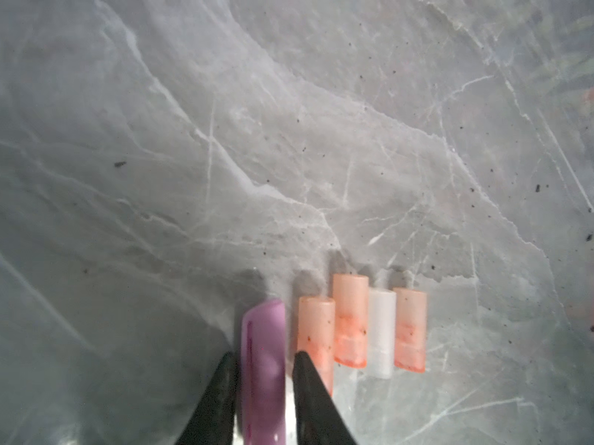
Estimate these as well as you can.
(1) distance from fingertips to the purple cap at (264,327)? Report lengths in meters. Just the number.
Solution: 0.015
